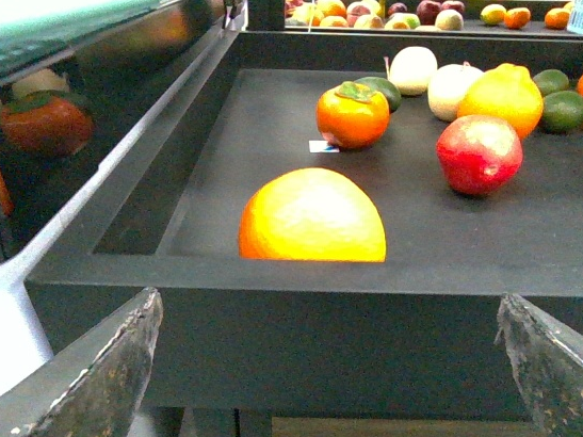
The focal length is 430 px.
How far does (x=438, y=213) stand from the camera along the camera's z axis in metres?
0.374

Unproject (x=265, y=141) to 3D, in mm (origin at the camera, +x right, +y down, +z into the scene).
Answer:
(-31, -95, 522)

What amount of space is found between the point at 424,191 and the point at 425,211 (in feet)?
0.130

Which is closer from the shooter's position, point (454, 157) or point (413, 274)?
point (413, 274)

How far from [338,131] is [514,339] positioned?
40.9 cm

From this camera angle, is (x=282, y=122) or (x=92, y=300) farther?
(x=282, y=122)

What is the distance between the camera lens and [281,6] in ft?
3.620

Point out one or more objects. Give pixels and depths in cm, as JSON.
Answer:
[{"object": "large orange", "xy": [311, 216], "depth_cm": 22.5}]

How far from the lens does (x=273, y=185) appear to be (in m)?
0.251

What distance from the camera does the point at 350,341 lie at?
0.194 m

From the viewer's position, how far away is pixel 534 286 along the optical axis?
0.188 m

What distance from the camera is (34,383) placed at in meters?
0.068

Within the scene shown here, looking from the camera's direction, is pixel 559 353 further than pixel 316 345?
No

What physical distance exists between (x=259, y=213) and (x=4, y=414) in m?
0.180

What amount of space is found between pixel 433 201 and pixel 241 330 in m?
0.261

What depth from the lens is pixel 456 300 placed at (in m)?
0.182

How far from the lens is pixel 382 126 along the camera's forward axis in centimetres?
48.9

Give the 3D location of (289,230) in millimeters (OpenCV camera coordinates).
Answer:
(-1, 6, 223)
